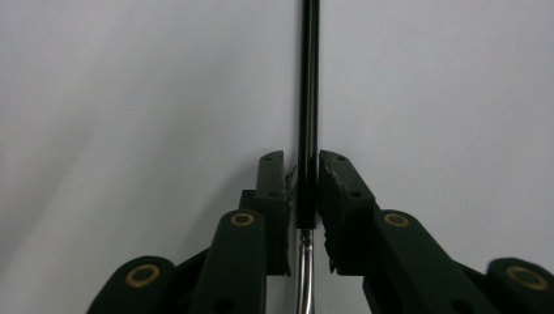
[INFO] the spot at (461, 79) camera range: 12.1 centimeters
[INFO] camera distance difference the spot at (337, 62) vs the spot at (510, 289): 6.9 centimeters
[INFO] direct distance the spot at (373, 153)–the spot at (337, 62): 4.2 centimeters
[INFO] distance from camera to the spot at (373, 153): 11.6 centimeters
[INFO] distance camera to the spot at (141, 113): 11.6 centimeters
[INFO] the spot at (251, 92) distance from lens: 11.8 centimeters
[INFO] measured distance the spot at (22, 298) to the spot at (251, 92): 11.8 centimeters
